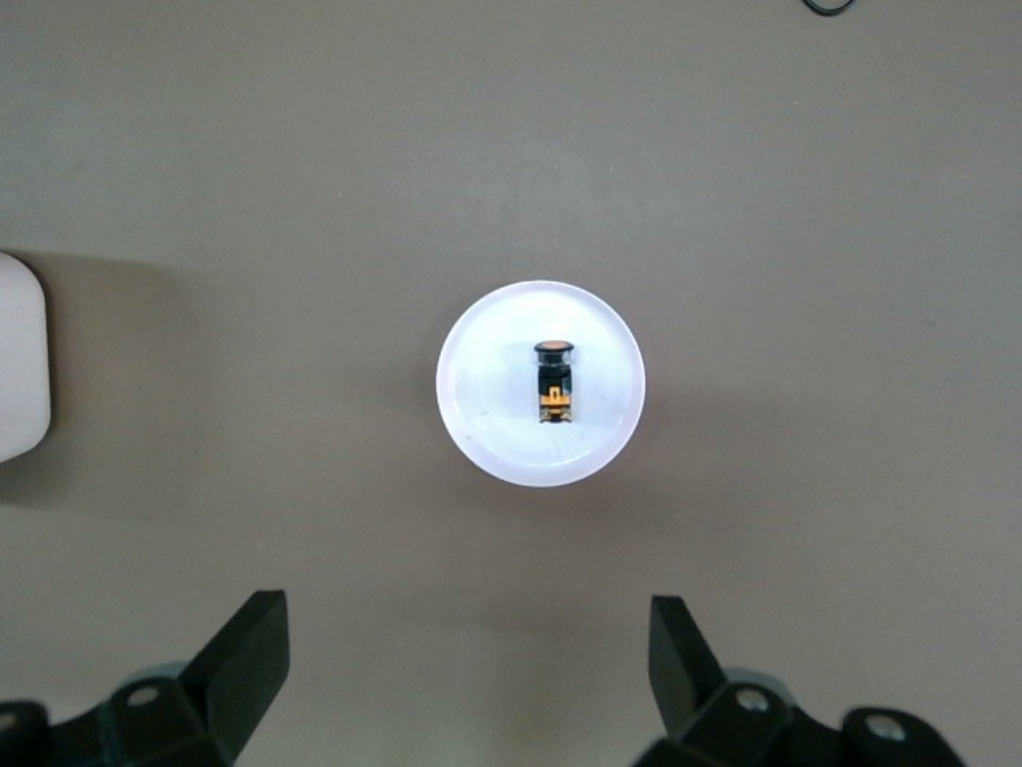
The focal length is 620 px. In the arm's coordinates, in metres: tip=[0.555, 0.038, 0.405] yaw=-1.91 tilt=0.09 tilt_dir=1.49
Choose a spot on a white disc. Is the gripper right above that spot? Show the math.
White disc: pixel (487, 371)
Where the gripper would land: (537, 389)
Error right in the picture ~ -0.045 m
Error up in the picture ~ 0.017 m
Picture right, in the arm's axes = (cos(yaw), sin(yaw)) = (cos(-1.91), sin(-1.91)) = (-0.333, -0.943)
Picture up, in the arm's axes = (-sin(yaw), cos(yaw)) = (0.943, -0.333)
Move = error right * picture right + error up * picture up = -0.045 * (-0.333, -0.943) + 0.017 * (0.943, -0.333) = (0.031, 0.037) m
New position = tip + move = (0.555, 0.038) + (0.031, 0.037) = (0.586, 0.075) m
Distance to move = sqrt(0.031**2 + 0.037**2) = 0.048 m
Lined up (within 0.02 m)? 0.048 >= 0.02, so no
